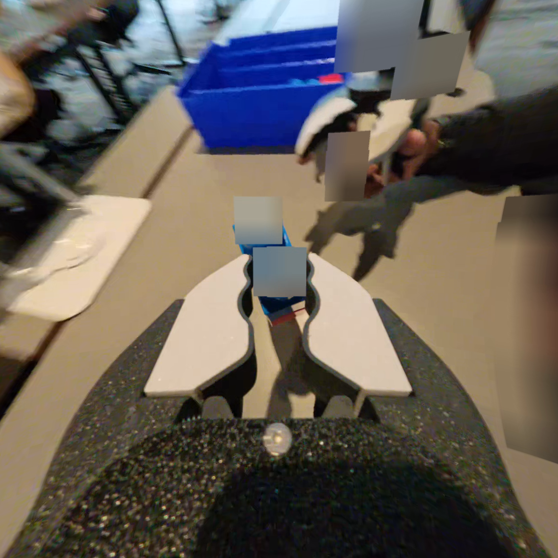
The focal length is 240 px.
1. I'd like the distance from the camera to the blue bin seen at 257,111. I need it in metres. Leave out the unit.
0.400
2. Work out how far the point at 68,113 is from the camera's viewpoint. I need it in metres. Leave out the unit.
2.432
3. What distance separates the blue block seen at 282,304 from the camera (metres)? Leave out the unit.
0.142
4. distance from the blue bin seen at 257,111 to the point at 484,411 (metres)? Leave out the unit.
0.499
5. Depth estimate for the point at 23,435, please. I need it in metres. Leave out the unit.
0.267
